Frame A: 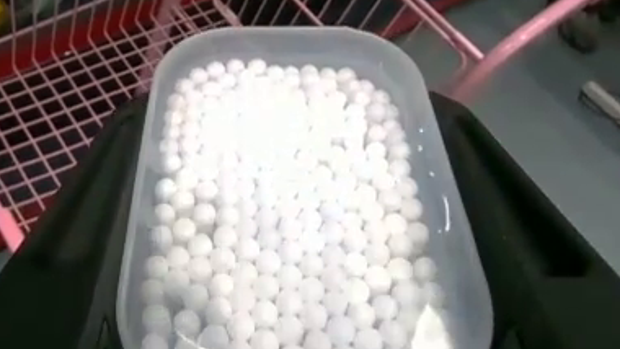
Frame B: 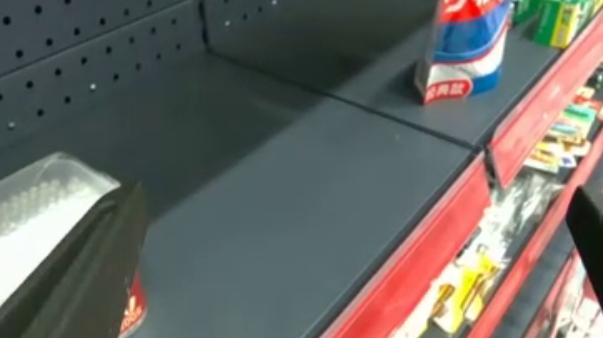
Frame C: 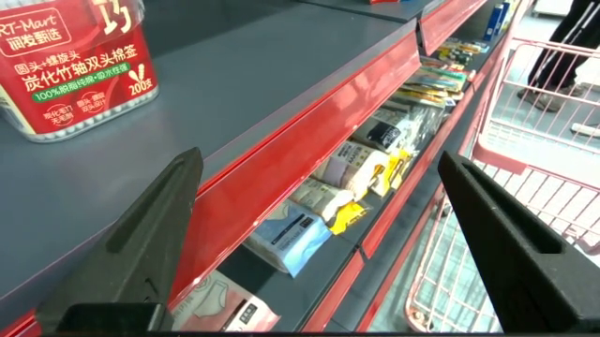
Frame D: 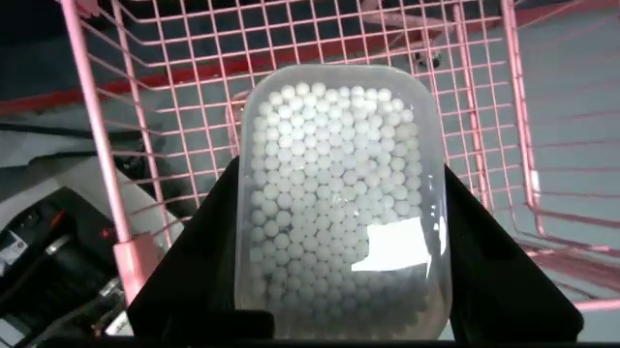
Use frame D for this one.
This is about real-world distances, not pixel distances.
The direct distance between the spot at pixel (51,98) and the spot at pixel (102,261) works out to 0.42 m.
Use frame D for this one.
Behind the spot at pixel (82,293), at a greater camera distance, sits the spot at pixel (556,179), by 0.29 m.
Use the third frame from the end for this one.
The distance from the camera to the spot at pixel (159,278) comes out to 0.32 m.
